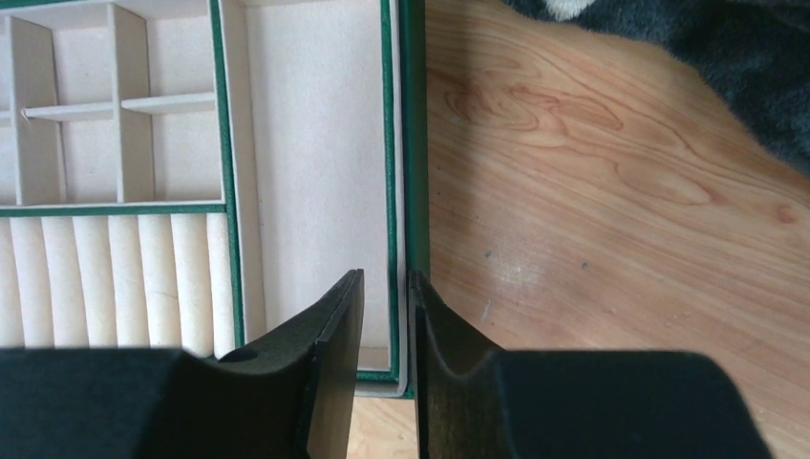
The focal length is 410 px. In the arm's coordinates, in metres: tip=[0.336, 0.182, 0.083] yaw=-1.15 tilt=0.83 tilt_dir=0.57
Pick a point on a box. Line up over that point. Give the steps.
Box: at (215, 148)
Where the gripper would land: (385, 280)
Gap right in the picture ≈ -0.075 m
Gap up in the picture ≈ 0.051 m
Picture right, in the arm's axes = (cos(yaw), sin(yaw)) = (cos(-1.15), sin(-1.15)) = (0.408, -0.913)
Picture up, in the arm's axes = (-sin(yaw), cos(yaw)) = (0.913, 0.408)
Move = gap right * picture right + gap up * picture up = -0.075 * (0.408, -0.913) + 0.051 * (0.913, 0.408) = (0.016, 0.089) m
New position = tip + move = (0.336, 0.182) + (0.016, 0.089) = (0.352, 0.271) m
Distance to move = sqrt(0.016^2 + 0.089^2) = 0.090 m
Lined up already (within 0.02 m)? 0.090 >= 0.02, so no
